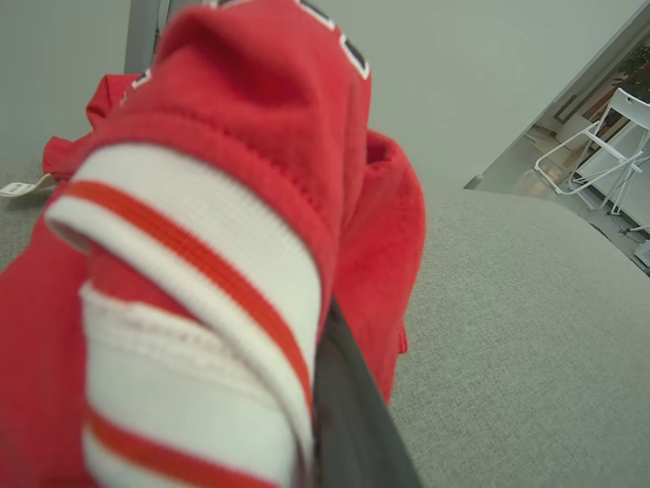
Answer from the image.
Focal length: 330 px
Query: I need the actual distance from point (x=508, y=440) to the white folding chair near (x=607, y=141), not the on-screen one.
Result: 330.8 centimetres.
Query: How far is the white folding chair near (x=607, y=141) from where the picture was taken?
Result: 268.6 centimetres.
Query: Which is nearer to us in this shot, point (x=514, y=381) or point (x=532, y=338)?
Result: Point (x=514, y=381).
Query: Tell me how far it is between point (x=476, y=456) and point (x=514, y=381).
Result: 7.7 centimetres.
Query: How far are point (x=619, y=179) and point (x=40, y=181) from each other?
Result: 367.1 centimetres.
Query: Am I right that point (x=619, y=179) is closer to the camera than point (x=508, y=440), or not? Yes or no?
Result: No.
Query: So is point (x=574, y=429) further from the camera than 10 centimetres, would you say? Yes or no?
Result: Yes.
